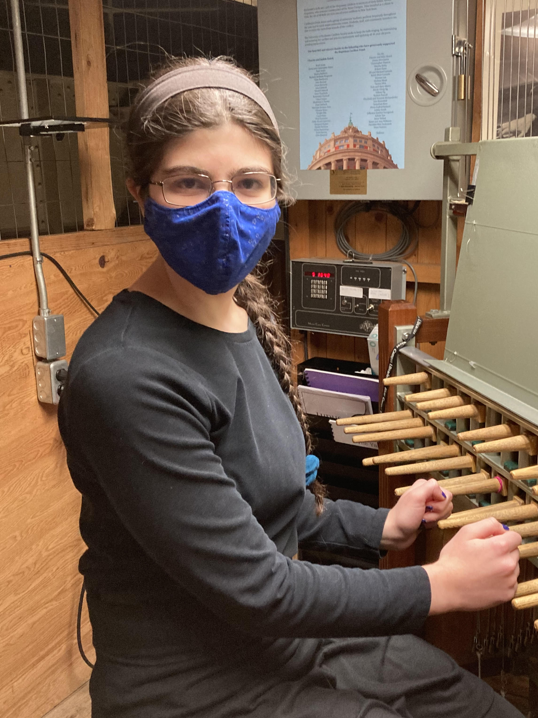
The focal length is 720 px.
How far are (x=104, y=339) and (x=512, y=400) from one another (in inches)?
25.1

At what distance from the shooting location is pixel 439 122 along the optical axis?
5.84 feet

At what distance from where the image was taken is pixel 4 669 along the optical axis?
176 cm

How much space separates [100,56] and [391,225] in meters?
0.94

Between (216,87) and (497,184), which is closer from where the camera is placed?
(216,87)

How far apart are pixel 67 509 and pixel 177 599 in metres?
1.07

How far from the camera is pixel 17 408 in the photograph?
1715mm

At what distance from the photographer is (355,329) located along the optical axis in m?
2.16

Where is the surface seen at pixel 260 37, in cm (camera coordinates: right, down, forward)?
(-2, -90, 201)

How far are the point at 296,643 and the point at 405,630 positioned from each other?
155mm

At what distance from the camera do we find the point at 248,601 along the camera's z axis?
2.65ft

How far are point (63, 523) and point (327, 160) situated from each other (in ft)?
3.90

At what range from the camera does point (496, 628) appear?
169 centimetres

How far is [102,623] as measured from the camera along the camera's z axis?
919 mm

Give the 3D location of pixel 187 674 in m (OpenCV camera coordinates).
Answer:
(-0.10, 0.38, 0.87)

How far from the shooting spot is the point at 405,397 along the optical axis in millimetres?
1310

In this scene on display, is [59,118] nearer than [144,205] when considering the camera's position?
No

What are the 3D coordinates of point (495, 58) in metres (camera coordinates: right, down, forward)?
(0.56, -0.74, 1.74)

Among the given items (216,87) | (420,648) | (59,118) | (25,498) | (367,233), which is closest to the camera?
(216,87)

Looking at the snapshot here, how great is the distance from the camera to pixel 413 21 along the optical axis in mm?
1753

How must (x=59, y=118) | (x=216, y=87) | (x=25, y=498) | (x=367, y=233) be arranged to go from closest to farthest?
(x=216, y=87), (x=59, y=118), (x=25, y=498), (x=367, y=233)

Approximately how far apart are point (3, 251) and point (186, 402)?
100 cm
